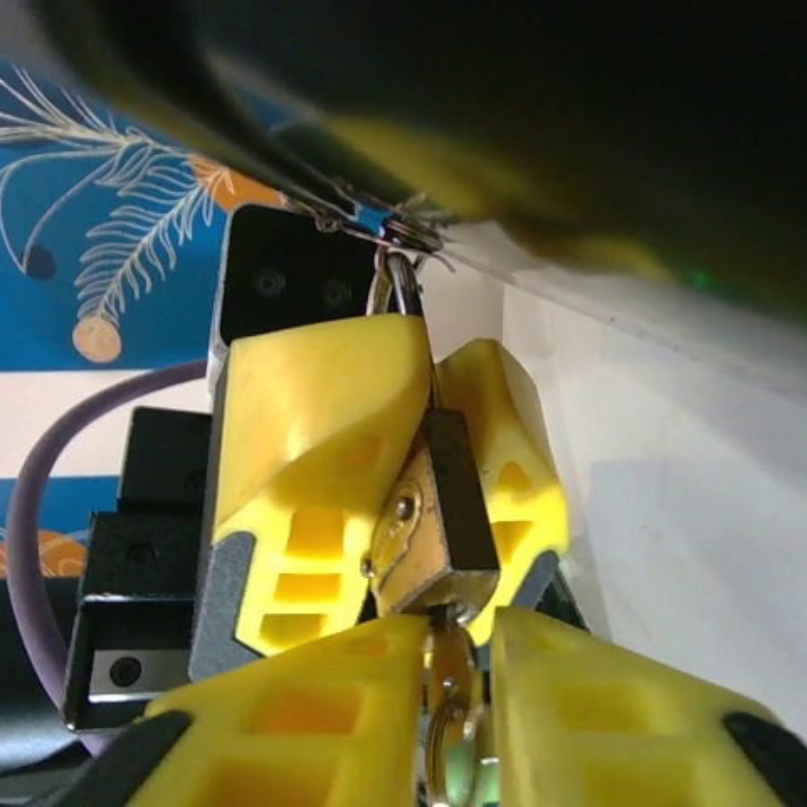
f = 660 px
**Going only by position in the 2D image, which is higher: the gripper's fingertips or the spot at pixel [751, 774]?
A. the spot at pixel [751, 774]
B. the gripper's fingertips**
B. the gripper's fingertips

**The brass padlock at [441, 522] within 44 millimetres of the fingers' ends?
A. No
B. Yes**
B. Yes

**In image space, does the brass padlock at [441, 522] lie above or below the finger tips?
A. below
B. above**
B. above

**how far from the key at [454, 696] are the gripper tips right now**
0.4 inches.

